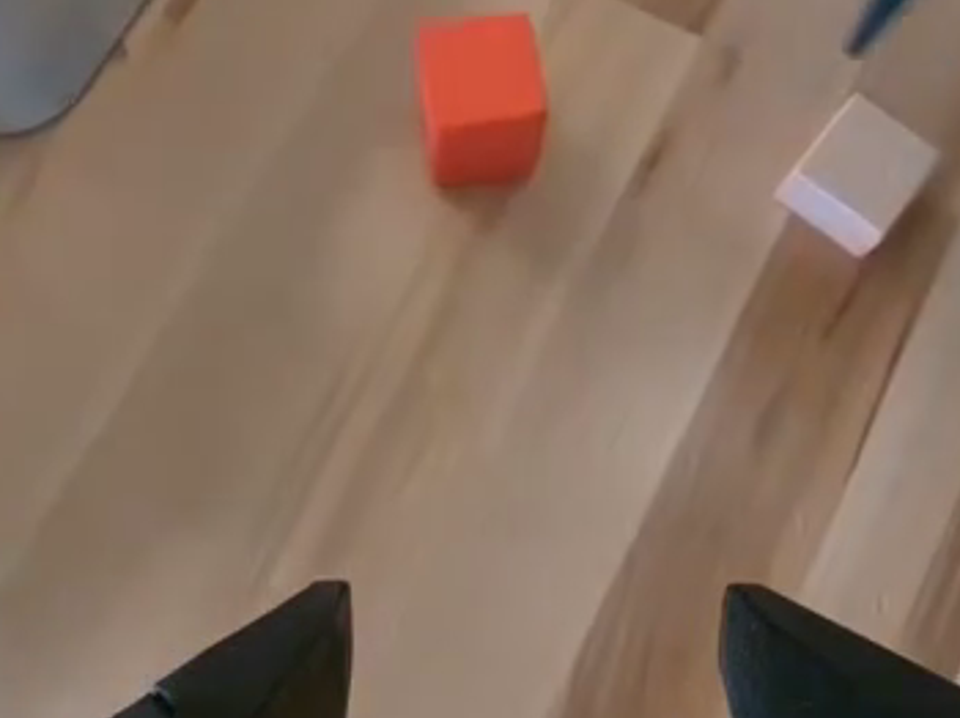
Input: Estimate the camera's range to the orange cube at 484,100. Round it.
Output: approximately 22 cm
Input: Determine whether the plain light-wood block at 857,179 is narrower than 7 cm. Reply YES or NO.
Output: YES
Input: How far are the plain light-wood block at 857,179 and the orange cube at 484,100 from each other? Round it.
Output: approximately 10 cm
